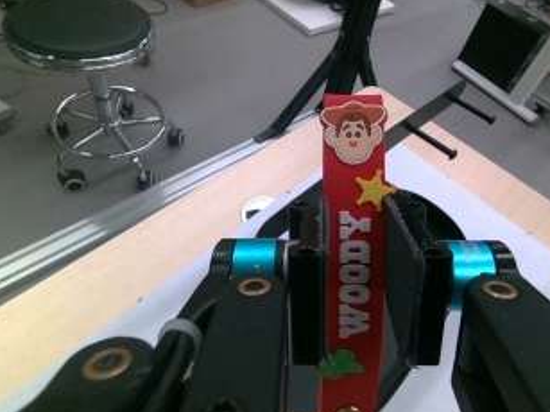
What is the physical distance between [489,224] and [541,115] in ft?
5.79

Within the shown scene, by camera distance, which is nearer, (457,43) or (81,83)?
(81,83)

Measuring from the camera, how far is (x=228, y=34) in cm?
184.9

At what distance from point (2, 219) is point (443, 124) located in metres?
1.63

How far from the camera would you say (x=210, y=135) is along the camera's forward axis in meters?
1.43

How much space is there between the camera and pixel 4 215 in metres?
1.14

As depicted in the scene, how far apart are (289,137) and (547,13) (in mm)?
3141

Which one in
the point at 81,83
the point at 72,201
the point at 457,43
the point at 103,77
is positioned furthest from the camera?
the point at 457,43

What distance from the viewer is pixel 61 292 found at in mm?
387

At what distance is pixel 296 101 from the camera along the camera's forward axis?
1.40m

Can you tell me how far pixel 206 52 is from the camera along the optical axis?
1737 mm

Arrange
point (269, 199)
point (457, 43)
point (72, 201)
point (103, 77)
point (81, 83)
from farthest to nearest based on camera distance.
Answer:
point (457, 43), point (81, 83), point (72, 201), point (103, 77), point (269, 199)

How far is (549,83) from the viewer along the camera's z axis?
79.59 inches

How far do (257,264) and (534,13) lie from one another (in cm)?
341.3

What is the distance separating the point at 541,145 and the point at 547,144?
46mm

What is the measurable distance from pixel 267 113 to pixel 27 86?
33.25 inches

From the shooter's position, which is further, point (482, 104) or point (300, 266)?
point (482, 104)

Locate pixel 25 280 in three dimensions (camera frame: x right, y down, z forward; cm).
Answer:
(-61.9, 18.7, 103.9)

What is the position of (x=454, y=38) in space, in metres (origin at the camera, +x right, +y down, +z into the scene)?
(1.069, -1.001, 2.215)

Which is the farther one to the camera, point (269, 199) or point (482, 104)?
point (482, 104)

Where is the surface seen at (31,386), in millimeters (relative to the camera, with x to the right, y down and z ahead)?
(-188, 140, 321)

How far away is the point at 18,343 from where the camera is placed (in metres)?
0.35

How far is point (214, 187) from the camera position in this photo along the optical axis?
48.8 centimetres
